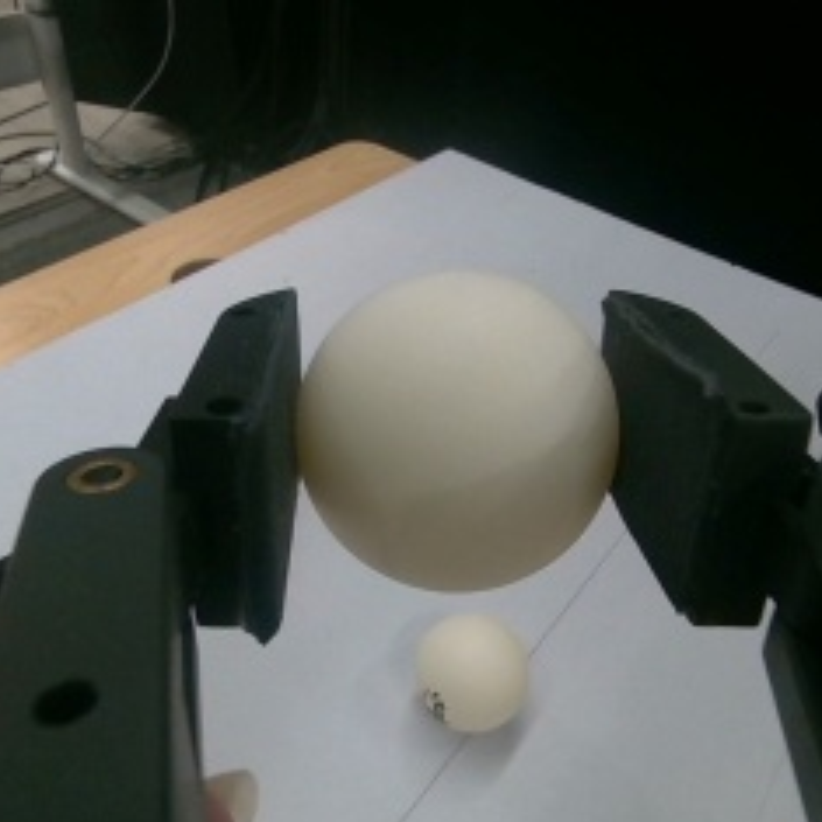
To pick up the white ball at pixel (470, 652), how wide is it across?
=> ~3.7 cm.
